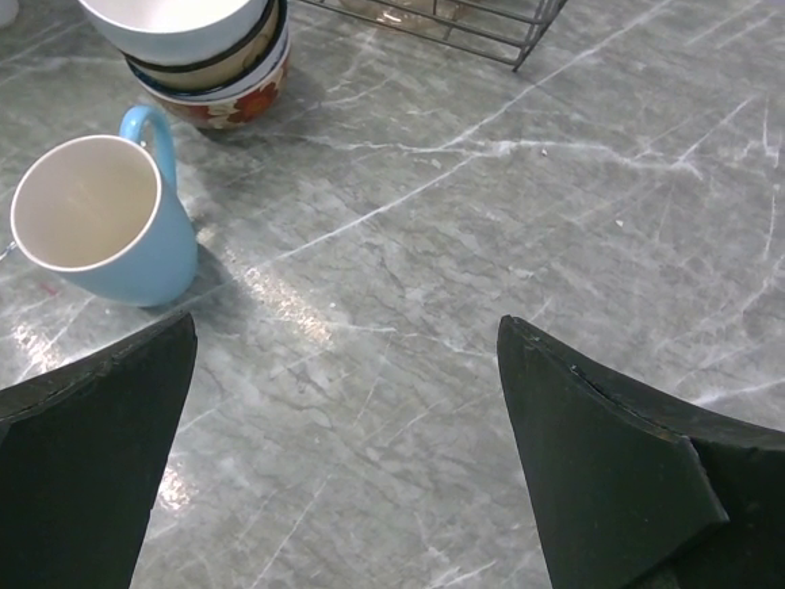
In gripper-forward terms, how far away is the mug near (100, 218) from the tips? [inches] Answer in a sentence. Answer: The fingertips would draw even with the mug near (100, 218) after a forward move of 6.3 in.
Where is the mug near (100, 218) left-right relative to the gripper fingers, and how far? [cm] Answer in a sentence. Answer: In the left-right direction, the mug near (100, 218) is displaced from the claw by 16.5 cm to the left.
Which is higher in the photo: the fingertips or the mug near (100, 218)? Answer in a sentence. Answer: The mug near (100, 218) is higher in the photo.
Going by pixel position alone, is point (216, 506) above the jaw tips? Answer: No.
